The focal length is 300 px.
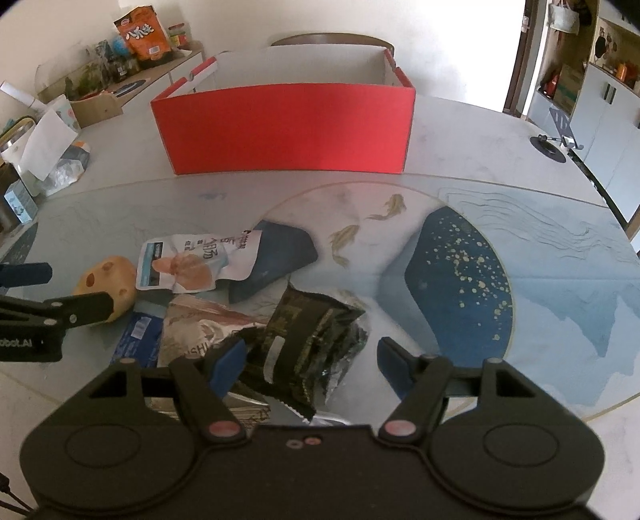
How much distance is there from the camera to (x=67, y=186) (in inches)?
14.46

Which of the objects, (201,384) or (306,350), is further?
(306,350)

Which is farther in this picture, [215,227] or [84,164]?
[84,164]

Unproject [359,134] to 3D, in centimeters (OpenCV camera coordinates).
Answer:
(4.6, -14.3, 28.0)

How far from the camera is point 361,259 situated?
0.816 feet

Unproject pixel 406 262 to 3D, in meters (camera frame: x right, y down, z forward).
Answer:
(0.079, -0.009, 0.246)

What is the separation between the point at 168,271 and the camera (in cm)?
23.0

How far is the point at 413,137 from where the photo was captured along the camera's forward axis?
373mm

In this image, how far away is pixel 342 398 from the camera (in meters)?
0.182

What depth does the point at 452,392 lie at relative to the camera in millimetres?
83

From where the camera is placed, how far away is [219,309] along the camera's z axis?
0.196 meters

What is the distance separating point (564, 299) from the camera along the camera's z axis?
214 millimetres

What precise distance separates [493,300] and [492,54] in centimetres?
122.5

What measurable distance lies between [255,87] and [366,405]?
284mm

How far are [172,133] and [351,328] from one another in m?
0.287

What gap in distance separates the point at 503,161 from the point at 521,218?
126mm

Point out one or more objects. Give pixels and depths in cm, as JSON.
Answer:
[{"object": "phone stand", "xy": [547, 149], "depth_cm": 38.3}]

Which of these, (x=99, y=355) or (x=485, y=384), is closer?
(x=485, y=384)
